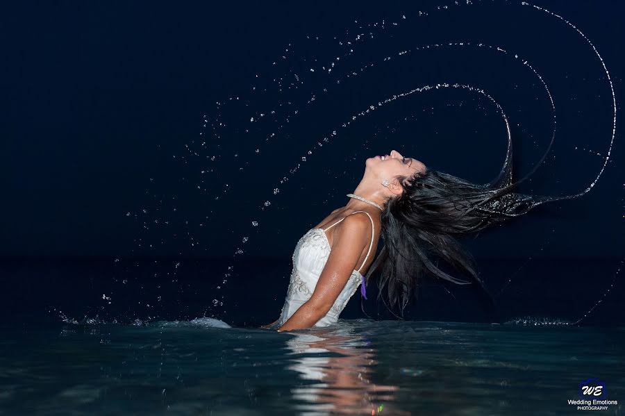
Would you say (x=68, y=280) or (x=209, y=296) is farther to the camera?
(x=68, y=280)

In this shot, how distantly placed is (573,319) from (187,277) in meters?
29.3

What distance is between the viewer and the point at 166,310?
19531mm

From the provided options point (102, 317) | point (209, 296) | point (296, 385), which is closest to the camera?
point (296, 385)

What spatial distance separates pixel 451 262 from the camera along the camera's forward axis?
8.01 meters

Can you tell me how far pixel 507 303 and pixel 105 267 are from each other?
4733 centimetres

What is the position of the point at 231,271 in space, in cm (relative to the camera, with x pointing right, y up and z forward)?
(-640, -500, 5959)

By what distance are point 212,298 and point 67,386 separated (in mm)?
20464

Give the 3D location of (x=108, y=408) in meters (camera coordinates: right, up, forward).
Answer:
(-1.12, -1.09, 4.12)

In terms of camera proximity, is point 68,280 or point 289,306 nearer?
point 289,306

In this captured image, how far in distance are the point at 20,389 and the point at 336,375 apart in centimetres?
192

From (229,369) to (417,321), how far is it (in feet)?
11.1

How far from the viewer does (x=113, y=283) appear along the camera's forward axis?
108 ft

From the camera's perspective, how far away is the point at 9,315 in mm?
14766

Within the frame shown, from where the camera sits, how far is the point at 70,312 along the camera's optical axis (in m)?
16.5

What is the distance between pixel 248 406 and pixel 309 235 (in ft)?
11.8

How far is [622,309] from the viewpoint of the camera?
19594 millimetres

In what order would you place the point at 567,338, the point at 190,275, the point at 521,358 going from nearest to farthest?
1. the point at 521,358
2. the point at 567,338
3. the point at 190,275

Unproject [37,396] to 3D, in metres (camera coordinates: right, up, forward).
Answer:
(-1.59, -1.09, 4.36)

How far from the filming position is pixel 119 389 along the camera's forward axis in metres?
4.50

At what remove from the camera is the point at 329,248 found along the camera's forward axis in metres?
7.47

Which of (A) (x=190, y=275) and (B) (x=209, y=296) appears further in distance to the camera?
(A) (x=190, y=275)

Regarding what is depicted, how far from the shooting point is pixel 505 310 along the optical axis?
20312mm
